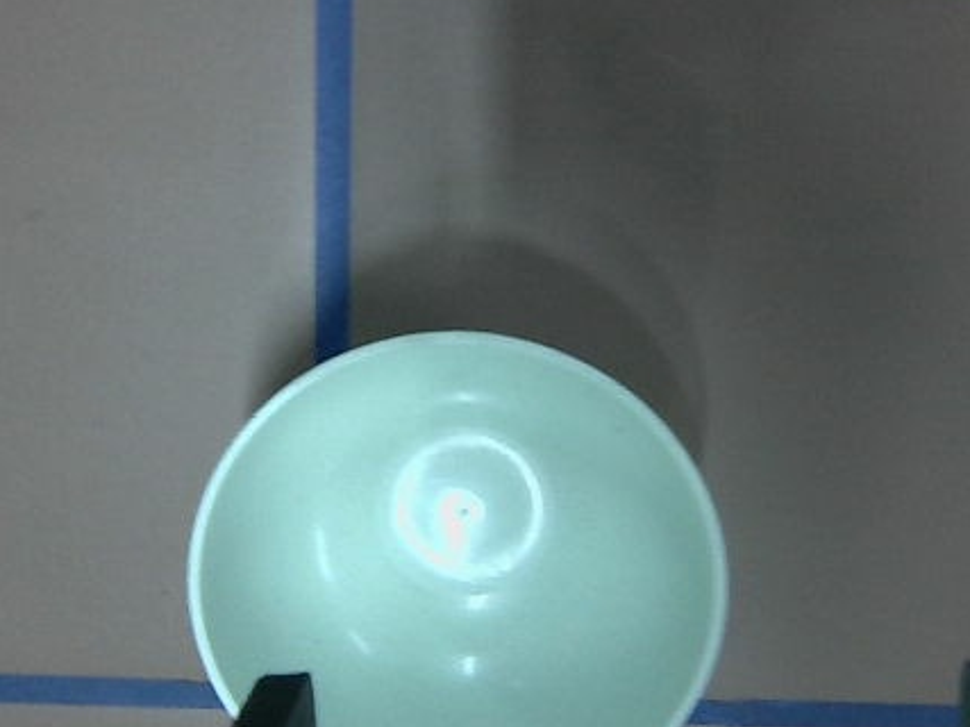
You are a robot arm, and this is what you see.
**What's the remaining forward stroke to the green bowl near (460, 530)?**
14.6cm

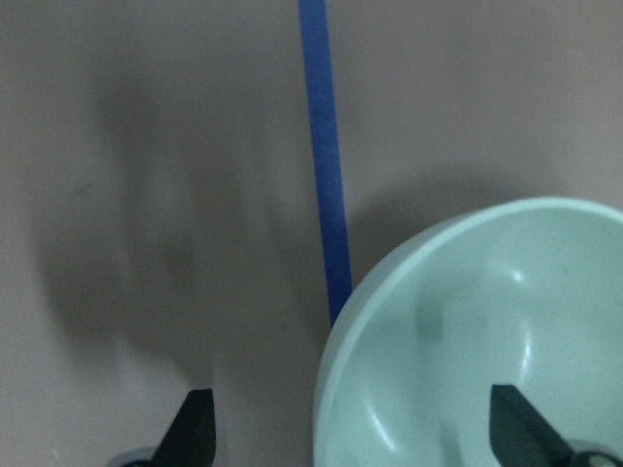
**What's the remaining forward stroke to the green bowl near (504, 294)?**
1.8cm

